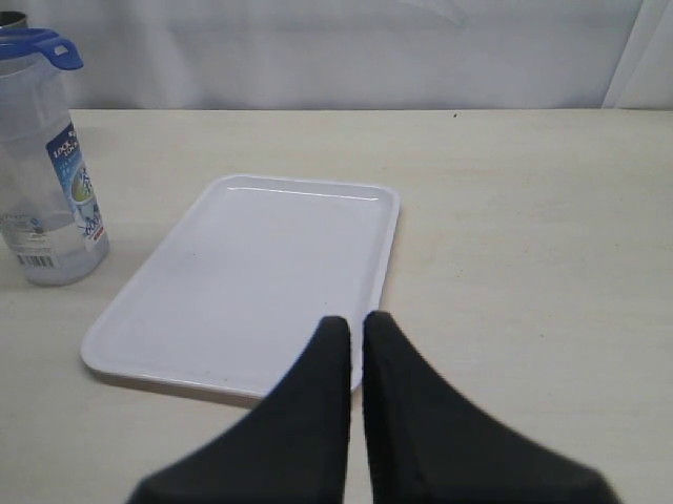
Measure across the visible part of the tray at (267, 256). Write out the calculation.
Actual size ≈ 19.9 cm
Edges: (141, 267), (379, 301)
Size in the image = sqrt((379 - 141)^2 + (301 - 267)^2) = 240 px
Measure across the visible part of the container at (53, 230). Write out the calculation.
Actual size ≈ 19.3 cm
Edges: (23, 30), (61, 284)
Size in the image = sqrt((61 - 23)^2 + (284 - 30)^2) = 257 px
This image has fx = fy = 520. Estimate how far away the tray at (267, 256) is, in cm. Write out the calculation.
Depth = focal length * actual size / size in the image = 520 * 19.9 / 240 = 43.1 cm
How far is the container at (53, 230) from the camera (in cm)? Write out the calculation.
Depth = focal length * actual size / size in the image = 520 * 19.3 / 257 = 39.1 cm
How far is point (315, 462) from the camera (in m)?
0.059
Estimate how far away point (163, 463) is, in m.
0.294
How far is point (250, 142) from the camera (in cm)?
64.0
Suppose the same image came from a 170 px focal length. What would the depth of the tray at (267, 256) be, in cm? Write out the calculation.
Depth = focal length * actual size / size in the image = 170 * 19.9 / 240 = 14.1 cm
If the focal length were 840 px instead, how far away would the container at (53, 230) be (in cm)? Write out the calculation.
Depth = focal length * actual size / size in the image = 840 * 19.3 / 257 = 63.1 cm
